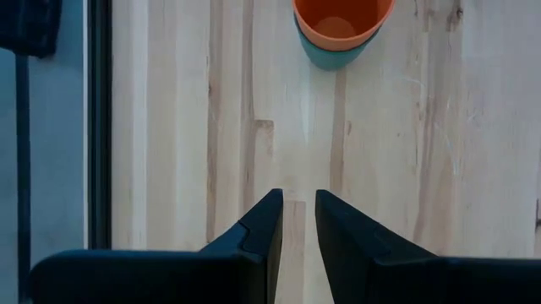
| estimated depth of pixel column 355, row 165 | 13.3 inches |
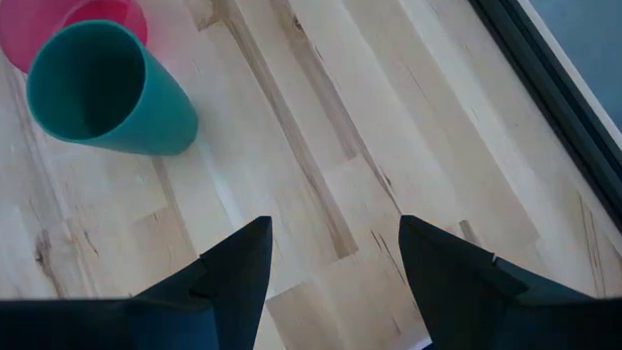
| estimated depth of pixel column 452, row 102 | 11.0 inches |
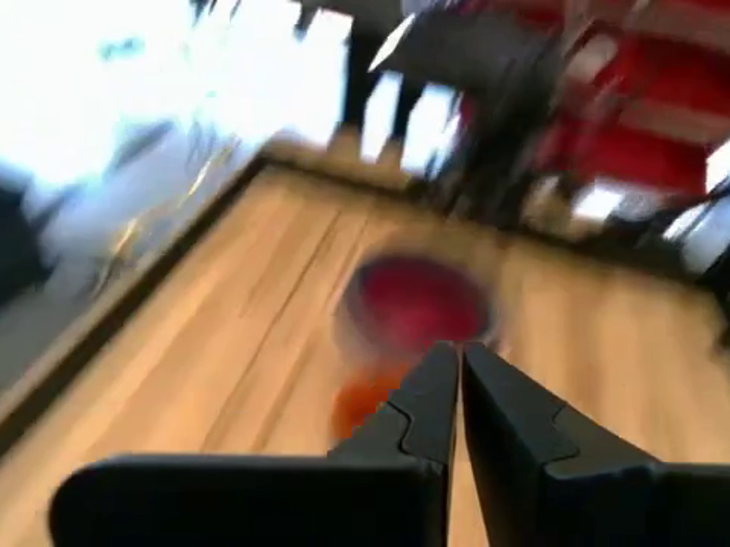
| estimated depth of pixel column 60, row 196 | 79.6 inches |
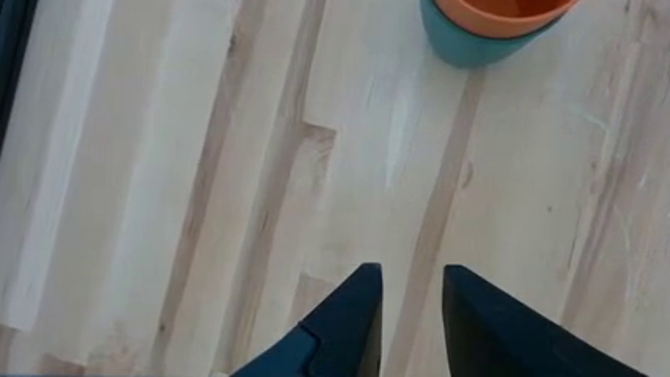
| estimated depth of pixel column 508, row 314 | 3.0 inches |
